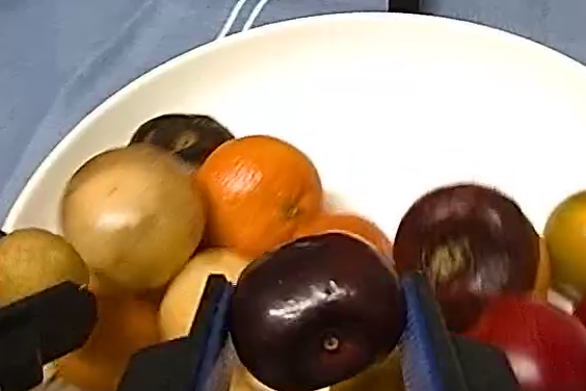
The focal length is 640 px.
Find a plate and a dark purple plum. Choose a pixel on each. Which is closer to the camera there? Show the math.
Plate: at (539, 95), depth ≈ 25.2 cm
Dark purple plum: at (318, 312), depth ≈ 10.4 cm
Compare the depths: 10.4 < 25.2
Answer: dark purple plum
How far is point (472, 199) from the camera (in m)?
0.168
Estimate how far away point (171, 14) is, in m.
0.365
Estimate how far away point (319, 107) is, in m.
0.277
